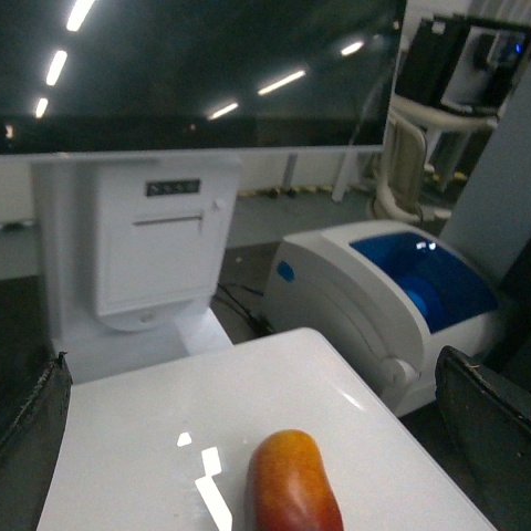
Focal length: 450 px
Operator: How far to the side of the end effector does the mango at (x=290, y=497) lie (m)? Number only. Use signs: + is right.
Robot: 0.042
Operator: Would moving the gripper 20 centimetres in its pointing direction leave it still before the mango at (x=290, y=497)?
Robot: Nope
